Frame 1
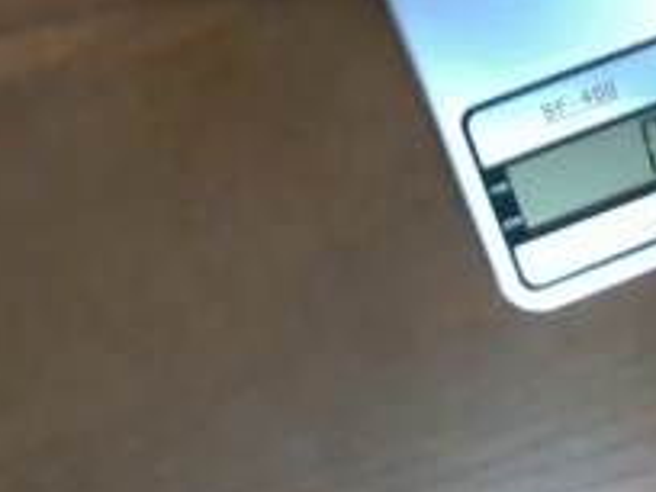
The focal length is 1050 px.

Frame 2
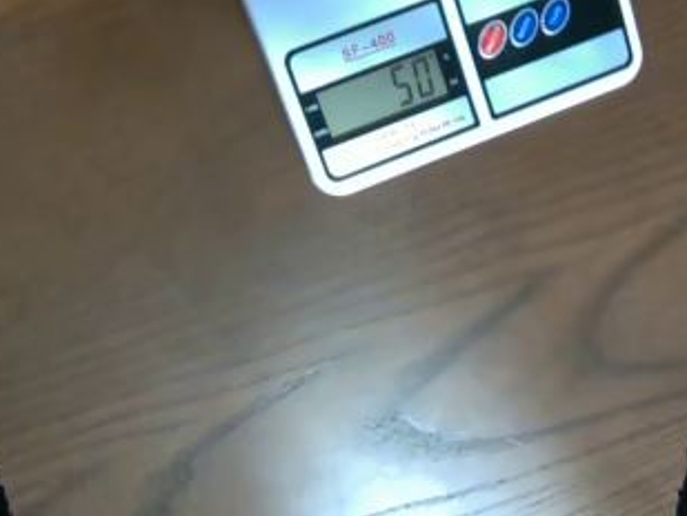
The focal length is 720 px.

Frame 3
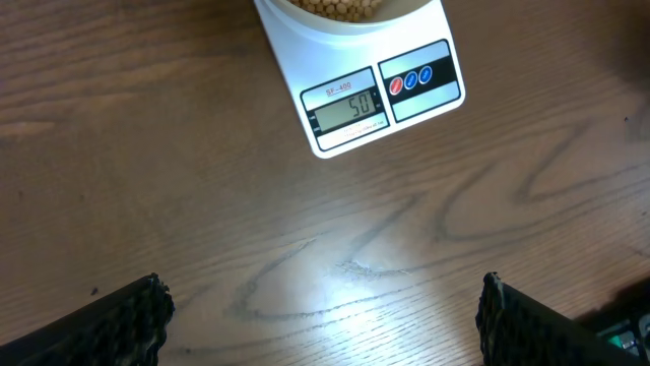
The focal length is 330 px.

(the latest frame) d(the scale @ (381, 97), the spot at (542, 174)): 190 millimeters
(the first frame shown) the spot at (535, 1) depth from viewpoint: 292 millimeters
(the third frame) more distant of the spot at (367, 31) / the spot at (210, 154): the spot at (210, 154)
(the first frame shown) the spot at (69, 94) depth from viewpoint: 324 millimeters
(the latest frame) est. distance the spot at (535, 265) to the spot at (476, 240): 74 millimeters
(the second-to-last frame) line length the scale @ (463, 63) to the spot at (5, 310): 214 millimeters
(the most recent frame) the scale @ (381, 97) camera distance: 290 millimeters
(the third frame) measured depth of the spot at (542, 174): 334 millimeters
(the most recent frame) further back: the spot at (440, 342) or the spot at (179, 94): the spot at (440, 342)
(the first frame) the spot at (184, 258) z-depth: 319 millimeters
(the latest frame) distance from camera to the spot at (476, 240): 332 millimeters
